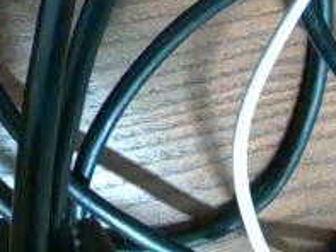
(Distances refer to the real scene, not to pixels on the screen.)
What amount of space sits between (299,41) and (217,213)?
0.049 metres

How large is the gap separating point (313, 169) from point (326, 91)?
2.2cm

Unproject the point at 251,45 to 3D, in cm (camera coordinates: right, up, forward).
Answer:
(2.0, 2.0, 14.3)

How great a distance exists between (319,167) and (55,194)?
3.85 inches

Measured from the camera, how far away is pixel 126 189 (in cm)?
14.1

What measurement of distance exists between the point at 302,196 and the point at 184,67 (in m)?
0.053

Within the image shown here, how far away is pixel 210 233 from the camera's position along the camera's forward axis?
15.3 centimetres

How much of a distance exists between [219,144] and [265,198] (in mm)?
20

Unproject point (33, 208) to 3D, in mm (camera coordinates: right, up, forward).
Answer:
(-20, -12, 82)

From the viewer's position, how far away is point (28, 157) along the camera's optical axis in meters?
0.083

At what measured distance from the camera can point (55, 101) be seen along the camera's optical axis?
0.271 ft

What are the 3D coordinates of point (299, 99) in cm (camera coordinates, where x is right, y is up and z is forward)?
(3.3, 0.7, 15.4)

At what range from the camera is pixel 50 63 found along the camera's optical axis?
0.081 m

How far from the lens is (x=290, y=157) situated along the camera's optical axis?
0.511 ft

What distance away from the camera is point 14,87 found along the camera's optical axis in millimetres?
121

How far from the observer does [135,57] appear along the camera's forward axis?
0.131 meters

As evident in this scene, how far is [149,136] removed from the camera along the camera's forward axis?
139 millimetres
